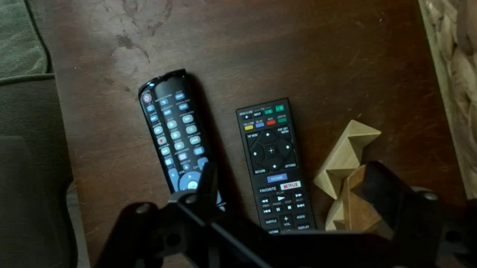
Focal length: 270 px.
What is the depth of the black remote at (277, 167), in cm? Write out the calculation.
Real span ≈ 4.2 cm
Endpoints: (249, 174), (299, 163)
Span in pixels = √((299 − 249)² + (174 − 163)²) = 51 px
Depth = focal length × real span ÷ span in pixels = 270 × 4.2 ÷ 51 = 22.2 cm
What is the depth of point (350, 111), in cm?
23.1
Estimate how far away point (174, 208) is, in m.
0.11
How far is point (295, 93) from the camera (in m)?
0.24
